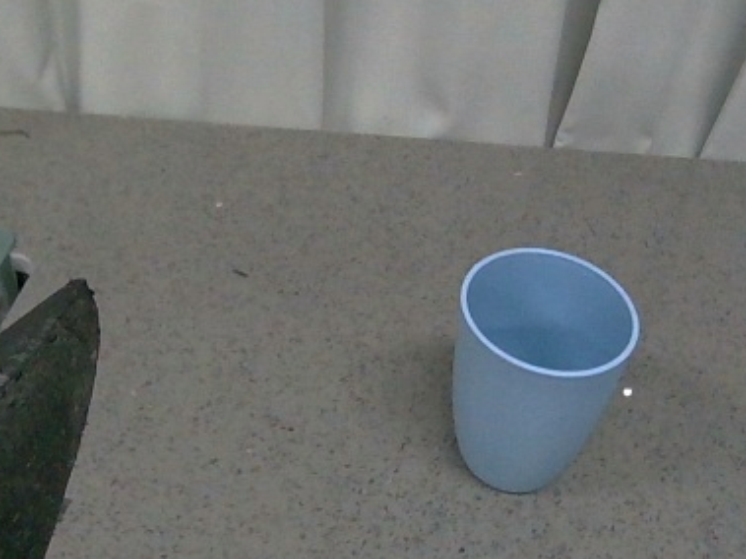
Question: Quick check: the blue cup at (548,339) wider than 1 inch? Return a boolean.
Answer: True

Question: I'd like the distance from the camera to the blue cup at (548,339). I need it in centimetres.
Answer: 40.0 centimetres.

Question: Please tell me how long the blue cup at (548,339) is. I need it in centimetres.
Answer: 11.7 centimetres.

